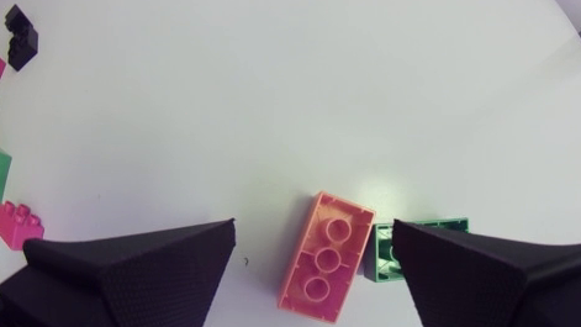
**Estimate how far from the lens the orange brick at 326,257 is.**
0.134 m

**Estimate how far from the lens point 153,95 is.**
0.166 m

**Estimate how far from the lens point 220,159 is.**
0.161 m

